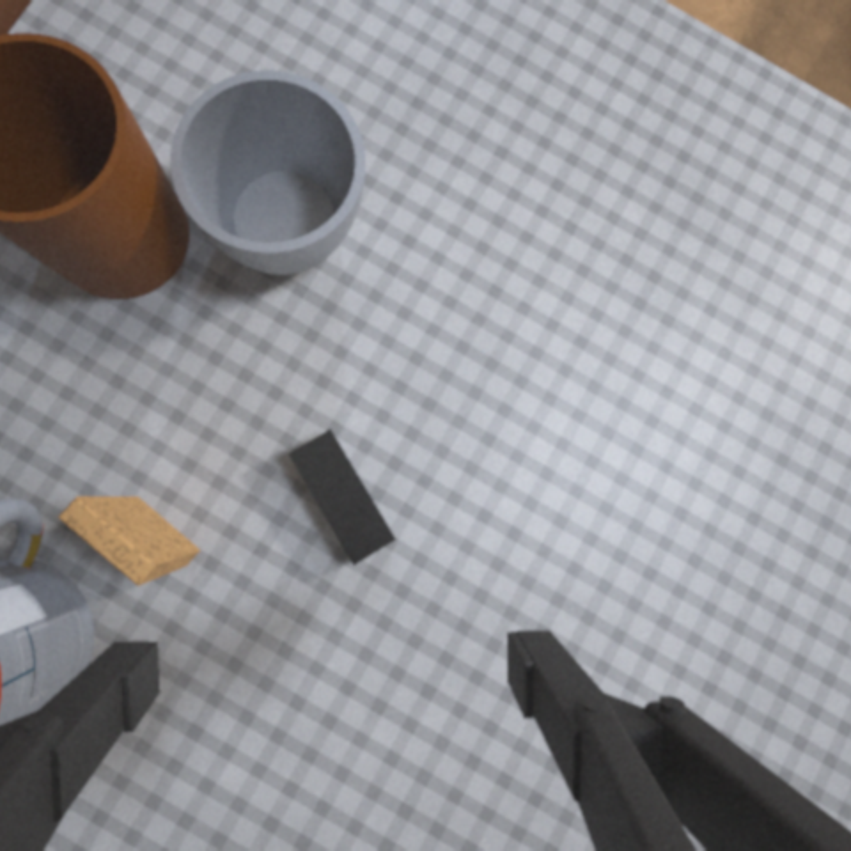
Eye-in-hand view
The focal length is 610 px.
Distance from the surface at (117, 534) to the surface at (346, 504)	3.9 inches
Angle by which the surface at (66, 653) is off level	89°
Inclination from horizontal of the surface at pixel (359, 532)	0°
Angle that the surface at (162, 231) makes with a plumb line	2°
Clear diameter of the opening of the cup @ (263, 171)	2.9 inches
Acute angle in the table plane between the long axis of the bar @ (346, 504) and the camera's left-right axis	59°
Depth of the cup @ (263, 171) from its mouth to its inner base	2.1 inches
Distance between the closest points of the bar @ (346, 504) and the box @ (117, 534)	2.4 inches
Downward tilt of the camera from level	81°
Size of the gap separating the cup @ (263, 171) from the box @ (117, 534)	4.5 inches
